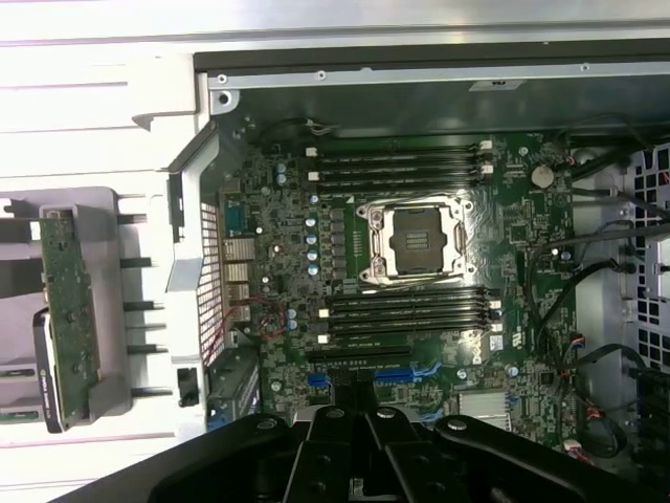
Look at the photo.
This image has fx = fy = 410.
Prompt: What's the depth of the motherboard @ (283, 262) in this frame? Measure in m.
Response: 0.358 m.

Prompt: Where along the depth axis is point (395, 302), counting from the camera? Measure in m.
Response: 0.360 m.

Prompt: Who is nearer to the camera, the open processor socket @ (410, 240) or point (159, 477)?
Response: Point (159, 477).

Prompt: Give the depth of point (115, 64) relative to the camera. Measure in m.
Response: 0.368 m.

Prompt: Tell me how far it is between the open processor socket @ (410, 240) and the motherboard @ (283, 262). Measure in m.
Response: 0.112 m.

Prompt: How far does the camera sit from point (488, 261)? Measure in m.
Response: 0.363 m.

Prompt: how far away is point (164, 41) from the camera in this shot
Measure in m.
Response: 0.368 m.

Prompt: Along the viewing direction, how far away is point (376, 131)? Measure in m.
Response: 0.347 m.

